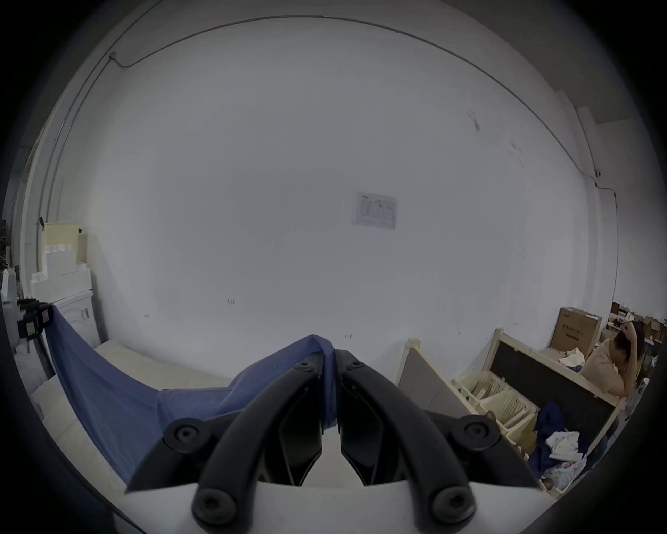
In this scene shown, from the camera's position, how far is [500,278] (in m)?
1.037

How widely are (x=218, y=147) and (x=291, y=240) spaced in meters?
0.645

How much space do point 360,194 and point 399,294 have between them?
53.1 cm

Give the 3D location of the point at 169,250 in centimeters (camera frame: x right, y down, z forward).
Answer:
(-88.6, -9.2, 82.4)

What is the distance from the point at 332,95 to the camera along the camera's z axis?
796 millimetres

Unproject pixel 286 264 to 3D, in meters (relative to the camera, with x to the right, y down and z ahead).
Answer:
(-0.218, -0.016, 0.896)

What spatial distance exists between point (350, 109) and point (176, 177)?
99.9cm

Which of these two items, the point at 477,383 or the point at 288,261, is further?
the point at 477,383

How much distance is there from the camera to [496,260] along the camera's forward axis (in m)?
1.014

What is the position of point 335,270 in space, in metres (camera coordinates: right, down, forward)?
(0.007, 0.016, 0.922)

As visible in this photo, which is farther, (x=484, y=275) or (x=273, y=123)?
(x=484, y=275)

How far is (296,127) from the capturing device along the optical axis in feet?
2.660

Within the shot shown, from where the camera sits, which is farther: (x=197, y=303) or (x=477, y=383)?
(x=477, y=383)

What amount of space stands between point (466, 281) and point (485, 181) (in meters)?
0.657

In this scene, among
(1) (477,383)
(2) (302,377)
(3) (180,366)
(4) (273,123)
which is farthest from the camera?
(1) (477,383)

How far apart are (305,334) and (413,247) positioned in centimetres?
70.4

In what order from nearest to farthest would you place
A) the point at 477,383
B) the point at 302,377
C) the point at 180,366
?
the point at 302,377, the point at 180,366, the point at 477,383

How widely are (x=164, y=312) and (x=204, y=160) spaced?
878 mm

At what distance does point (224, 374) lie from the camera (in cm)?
92.1

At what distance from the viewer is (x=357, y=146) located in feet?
2.799

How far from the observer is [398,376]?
0.903m

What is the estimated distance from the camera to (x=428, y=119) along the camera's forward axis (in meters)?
0.856

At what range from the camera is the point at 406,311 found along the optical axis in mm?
984
